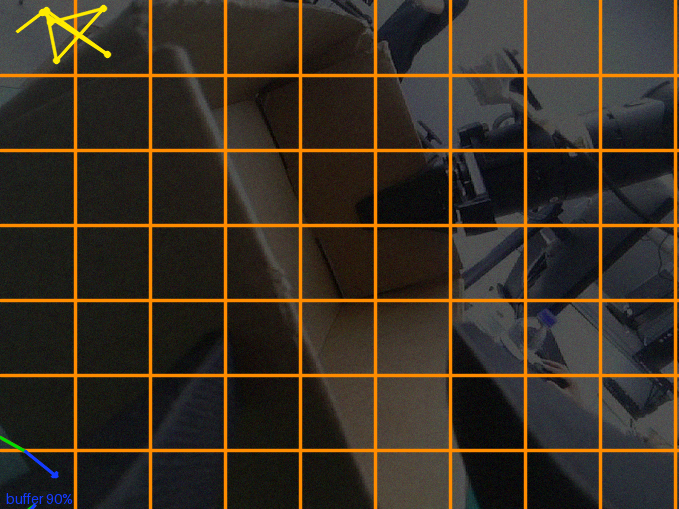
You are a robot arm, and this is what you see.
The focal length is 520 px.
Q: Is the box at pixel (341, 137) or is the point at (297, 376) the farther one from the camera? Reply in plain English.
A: Farther: the box at pixel (341, 137)
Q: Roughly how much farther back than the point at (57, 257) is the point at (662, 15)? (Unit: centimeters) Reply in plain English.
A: 232.5 cm behind.
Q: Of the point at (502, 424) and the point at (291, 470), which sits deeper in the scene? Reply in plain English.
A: The farther one is the point at (291, 470).
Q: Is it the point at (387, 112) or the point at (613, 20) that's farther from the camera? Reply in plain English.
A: The point at (613, 20), I'd say.
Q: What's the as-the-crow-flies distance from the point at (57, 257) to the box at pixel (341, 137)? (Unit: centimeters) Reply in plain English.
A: Looks like 24.2 cm.
